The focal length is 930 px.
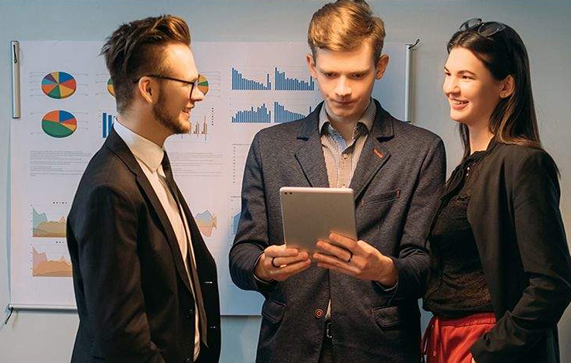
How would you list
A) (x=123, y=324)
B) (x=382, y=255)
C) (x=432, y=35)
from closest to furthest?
(x=123, y=324), (x=382, y=255), (x=432, y=35)

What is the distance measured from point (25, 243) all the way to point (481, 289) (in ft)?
5.33

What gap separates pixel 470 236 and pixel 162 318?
0.78 metres

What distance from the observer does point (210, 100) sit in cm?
312

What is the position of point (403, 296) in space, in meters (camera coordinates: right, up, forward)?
(0.30, -0.29, 2.33)

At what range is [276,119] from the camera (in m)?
3.12

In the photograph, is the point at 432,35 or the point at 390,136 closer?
the point at 390,136

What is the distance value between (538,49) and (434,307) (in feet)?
3.89

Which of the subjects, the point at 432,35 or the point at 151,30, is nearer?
the point at 151,30

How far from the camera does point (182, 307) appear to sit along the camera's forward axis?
6.73 ft

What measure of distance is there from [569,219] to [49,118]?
1.77 meters

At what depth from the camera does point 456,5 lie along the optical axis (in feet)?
10.2

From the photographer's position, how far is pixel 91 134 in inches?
124

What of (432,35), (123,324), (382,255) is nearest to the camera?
(123,324)

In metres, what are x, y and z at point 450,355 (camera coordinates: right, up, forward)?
(0.40, -0.43, 2.27)

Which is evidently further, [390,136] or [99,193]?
[390,136]

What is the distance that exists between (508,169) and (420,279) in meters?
0.36

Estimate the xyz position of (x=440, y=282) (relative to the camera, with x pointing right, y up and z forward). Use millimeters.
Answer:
(388, -252, 2324)

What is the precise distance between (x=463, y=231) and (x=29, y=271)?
158 cm

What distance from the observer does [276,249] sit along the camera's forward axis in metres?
2.27

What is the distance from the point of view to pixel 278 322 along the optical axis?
2.44 metres

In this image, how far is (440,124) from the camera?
10.2 feet

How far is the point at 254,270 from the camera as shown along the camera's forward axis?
2.37 m
